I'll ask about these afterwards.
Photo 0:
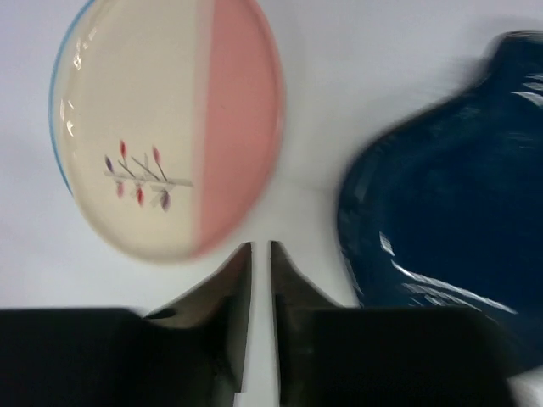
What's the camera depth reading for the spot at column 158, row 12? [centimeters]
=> 24.7 cm
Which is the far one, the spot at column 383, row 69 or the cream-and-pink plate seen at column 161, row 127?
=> the cream-and-pink plate seen at column 161, row 127
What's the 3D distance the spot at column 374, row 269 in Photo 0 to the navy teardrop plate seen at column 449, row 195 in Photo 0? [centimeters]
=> 6.0 cm
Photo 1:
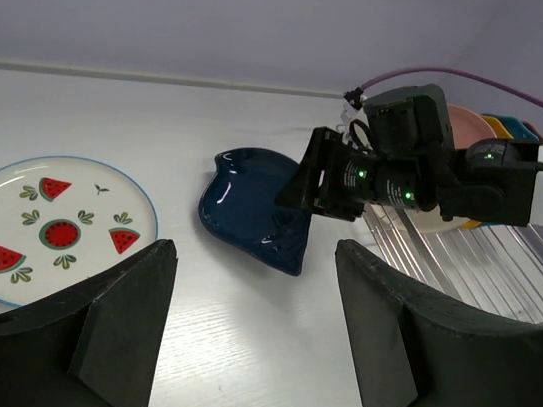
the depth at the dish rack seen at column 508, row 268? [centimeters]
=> 69.8 cm
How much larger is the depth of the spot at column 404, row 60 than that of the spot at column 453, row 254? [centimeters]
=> 22.5 cm
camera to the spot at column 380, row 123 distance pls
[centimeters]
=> 35.6 cm
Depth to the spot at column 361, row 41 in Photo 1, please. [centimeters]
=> 81.0 cm
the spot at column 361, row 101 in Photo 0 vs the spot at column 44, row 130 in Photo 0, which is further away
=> the spot at column 44, row 130 in Photo 0
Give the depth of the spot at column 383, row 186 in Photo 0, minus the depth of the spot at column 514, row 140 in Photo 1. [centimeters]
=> -16.5 cm
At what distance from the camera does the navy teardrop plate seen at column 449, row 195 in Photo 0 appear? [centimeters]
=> 19.0 cm
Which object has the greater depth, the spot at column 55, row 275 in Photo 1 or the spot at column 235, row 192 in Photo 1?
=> the spot at column 235, row 192 in Photo 1
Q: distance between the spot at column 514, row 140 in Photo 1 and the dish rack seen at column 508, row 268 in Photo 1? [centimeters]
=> 43.1 cm
